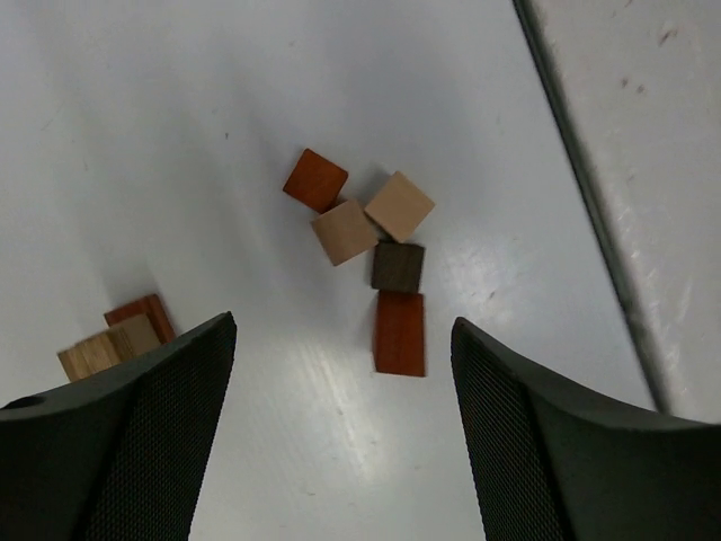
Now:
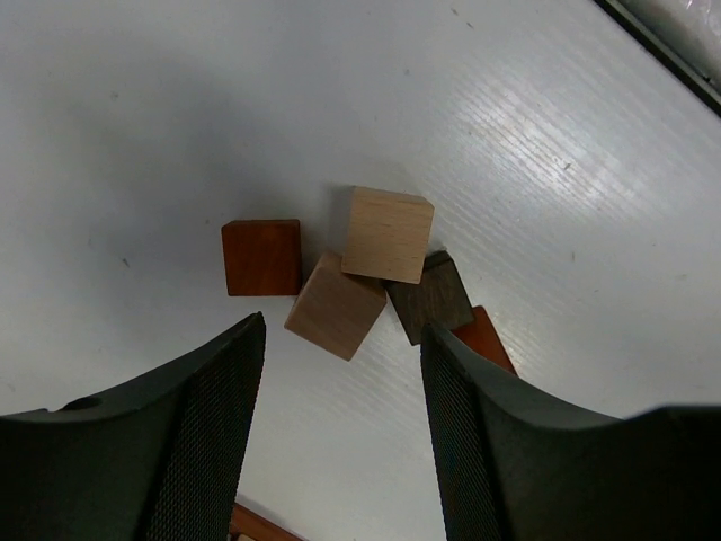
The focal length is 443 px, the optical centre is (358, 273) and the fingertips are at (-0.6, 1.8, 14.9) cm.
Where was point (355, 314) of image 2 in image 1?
[355, 240]
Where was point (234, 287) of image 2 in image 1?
[289, 187]
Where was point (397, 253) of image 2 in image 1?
[401, 217]
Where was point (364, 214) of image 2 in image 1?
[396, 185]
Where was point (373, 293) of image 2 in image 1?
[373, 233]
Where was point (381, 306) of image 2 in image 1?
[371, 245]
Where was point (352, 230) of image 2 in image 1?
[383, 191]
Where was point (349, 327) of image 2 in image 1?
[347, 245]
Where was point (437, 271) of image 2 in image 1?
[413, 249]
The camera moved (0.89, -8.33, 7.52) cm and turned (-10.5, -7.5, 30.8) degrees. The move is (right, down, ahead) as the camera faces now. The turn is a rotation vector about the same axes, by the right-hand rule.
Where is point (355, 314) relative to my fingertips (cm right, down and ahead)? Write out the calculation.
Same point in image 1: (355, 240)
Lens distortion: small
Without the rotation = (355, 240) rotated by (10.5, 7.5, -30.8) degrees = (372, 151)
Shift in y = 151 - 314 = -163 px
Pixels from centre = 151 - 273 = -122 px
Depth = (focal length × move down - pixels from centre × move ahead) / shift = (443 × (-8.33) - (-122) × 7.52) / (-163) = (-3690.19 - (-917.44)) / (-163) = -2772.75 / (-163) = 17.0 cm
Right of the camera = (x - centre x) × depth / focal length = (355 - 358) × 17.0 / 443 = -0.1 cm
Down from the camera = (y - centre y) × depth / focal length = (314 - 273) × 17.0 / 443 = 1.6 cm
From the fingertips = (right, down, depth) - fingertips = (-0.1, 1.6, 17.0) - (-0.6, 1.8, 14.9) = (0.5, -0.2, 2.1) cm
Between the fingers? maybe
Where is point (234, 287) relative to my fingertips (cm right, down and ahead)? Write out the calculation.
Same point in image 1: (289, 187)
Lens distortion: small
Without the rotation = (289, 187) rotated by (10.5, 7.5, -30.8) degrees = (286, 140)
Shift in y = 140 - 287 = -147 px
Pixels from centre = 140 - 273 = -133 px
Depth = (focal length × move down - pixels from centre × move ahead) / shift = (443 × (-8.33) - (-133) × 7.52) / (-147) = (-3690.19 - (-1000.16)) / (-147) = -2690.03 / (-147) = 18.3 cm
Right of the camera = (x - centre x) × depth / focal length = (234 - 358) × 18.3 / 443 = -5.1 cm
Down from the camera = (y - centre y) × depth / focal length = (287 - 273) × 18.3 / 443 = 0.6 cm
From the fingertips = (right, down, depth) - fingertips = (-5.1, 0.6, 18.3) - (-0.6, 1.8, 14.9) = (-4.5, -1.2, 3.4) cm
Between the fingers? no
